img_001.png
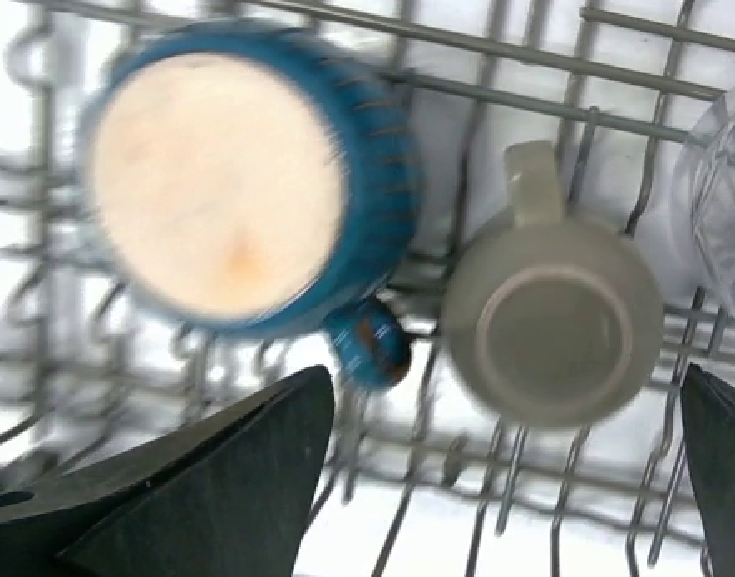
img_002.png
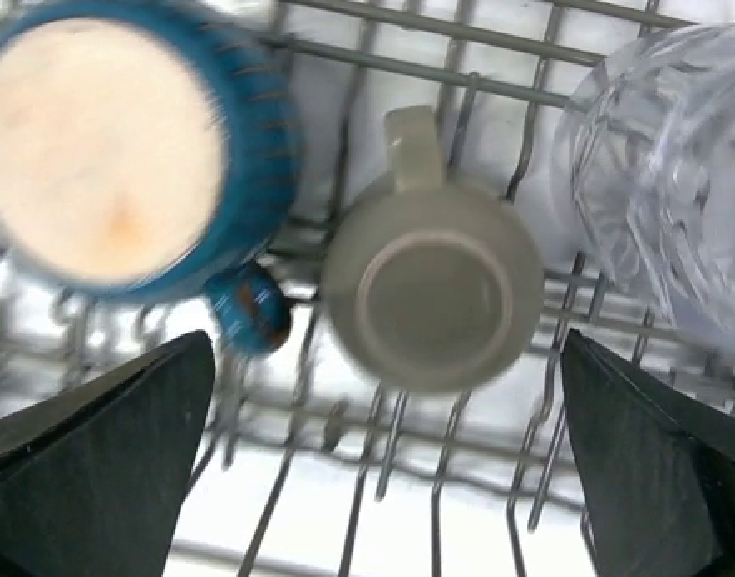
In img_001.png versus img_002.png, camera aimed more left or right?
left
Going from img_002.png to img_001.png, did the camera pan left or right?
left
